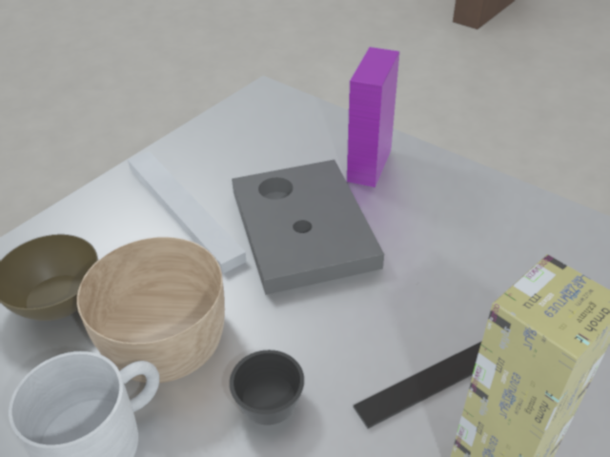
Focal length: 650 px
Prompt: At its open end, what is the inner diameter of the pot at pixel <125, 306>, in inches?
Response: 5

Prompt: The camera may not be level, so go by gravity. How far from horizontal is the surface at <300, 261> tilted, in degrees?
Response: 0

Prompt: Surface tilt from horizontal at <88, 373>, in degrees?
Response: 89

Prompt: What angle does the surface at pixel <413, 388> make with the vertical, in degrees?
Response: 90

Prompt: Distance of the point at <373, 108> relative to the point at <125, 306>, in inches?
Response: 12

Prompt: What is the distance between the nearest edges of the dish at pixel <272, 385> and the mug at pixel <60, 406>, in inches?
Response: 2

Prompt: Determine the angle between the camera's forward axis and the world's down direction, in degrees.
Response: 47

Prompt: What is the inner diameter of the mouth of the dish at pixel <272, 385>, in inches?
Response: 2

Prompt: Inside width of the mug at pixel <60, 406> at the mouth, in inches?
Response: 3

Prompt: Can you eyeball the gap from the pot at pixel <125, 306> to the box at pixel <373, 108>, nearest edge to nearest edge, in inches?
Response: 9

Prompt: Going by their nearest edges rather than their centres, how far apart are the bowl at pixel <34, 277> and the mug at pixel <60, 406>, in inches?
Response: 3

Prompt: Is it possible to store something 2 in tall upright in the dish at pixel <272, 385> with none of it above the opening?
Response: No.

